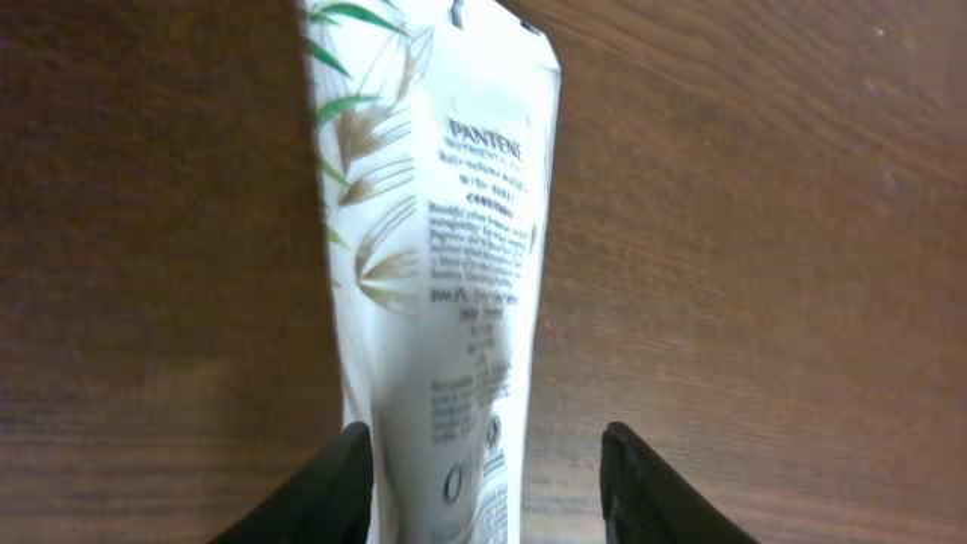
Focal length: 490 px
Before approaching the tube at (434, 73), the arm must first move 1 cm left and 7 cm up.
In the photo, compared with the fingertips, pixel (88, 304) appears higher.
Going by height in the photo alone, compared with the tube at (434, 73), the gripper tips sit lower.
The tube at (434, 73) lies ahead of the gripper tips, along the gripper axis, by 5 cm.
